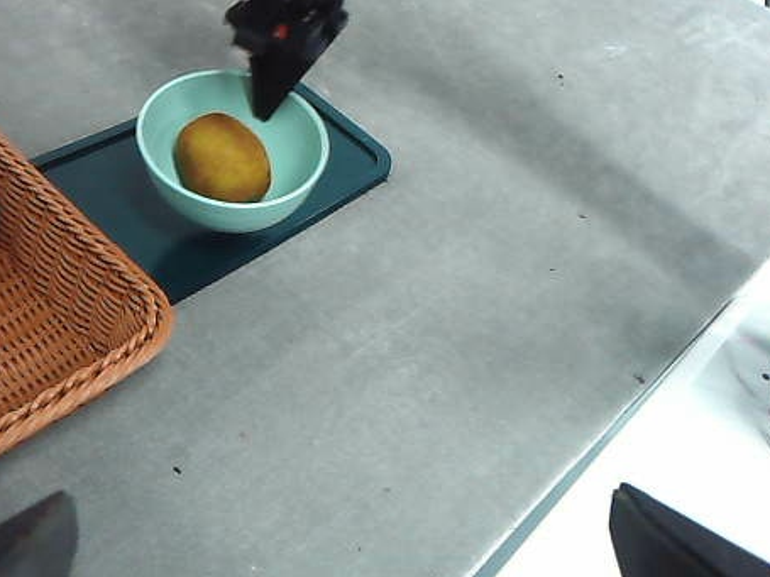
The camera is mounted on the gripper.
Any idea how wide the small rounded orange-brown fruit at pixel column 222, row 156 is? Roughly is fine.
That'd be about 6 cm.

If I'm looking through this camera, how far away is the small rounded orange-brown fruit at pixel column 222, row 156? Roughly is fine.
Looks like 53 cm.

